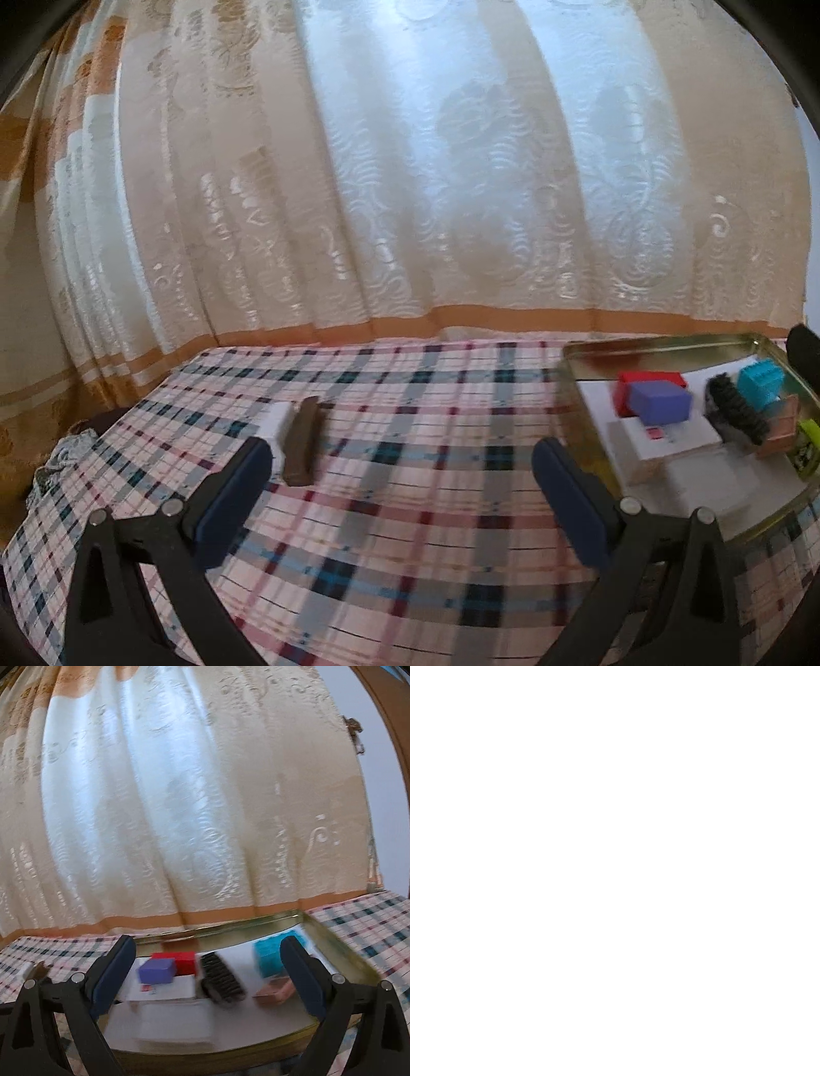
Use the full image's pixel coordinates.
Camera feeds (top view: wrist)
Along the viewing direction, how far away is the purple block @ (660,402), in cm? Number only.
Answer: 14.6
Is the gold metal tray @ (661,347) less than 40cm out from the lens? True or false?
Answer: true
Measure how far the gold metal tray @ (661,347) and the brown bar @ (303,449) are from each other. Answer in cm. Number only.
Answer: 31.9
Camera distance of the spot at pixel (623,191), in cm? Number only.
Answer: 24.0
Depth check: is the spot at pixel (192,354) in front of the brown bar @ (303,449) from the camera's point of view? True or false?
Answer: false
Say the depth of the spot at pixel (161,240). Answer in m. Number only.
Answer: 0.400
